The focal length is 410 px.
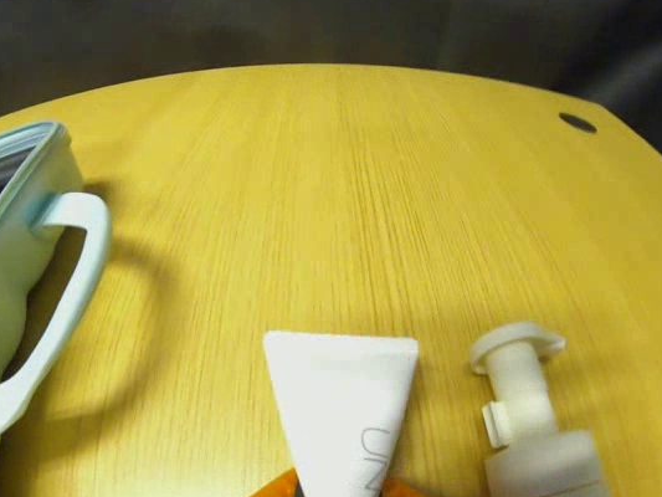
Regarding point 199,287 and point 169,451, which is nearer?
point 169,451

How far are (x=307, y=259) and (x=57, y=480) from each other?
0.613 feet

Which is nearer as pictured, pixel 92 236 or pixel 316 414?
pixel 316 414

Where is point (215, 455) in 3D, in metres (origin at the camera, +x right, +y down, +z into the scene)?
(-0.049, 0.094, 0.137)

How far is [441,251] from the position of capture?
0.759 feet

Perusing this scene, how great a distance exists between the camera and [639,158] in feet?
1.256

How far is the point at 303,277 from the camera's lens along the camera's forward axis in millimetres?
213

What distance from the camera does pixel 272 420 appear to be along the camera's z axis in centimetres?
15.1

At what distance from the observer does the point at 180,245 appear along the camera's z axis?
0.760ft

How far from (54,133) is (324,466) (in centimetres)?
26.1

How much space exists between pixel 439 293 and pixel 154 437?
163 millimetres

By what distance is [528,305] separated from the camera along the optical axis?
0.201m

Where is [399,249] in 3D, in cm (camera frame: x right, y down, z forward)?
(4.0, 0.0, 23.2)

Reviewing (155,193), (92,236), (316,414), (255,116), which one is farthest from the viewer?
(255,116)

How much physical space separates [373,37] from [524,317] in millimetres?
516

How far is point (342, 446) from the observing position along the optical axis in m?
0.112

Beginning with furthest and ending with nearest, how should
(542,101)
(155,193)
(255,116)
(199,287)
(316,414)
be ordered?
(542,101), (255,116), (155,193), (199,287), (316,414)

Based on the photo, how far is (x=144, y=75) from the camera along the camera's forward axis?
536 millimetres

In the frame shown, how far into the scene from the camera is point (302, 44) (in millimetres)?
524

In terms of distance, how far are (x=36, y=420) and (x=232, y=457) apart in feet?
0.355

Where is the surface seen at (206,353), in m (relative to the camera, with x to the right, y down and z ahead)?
(-0.060, 0.055, 0.176)

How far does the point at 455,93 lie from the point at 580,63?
32.0 cm

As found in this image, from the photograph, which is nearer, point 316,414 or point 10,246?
point 316,414
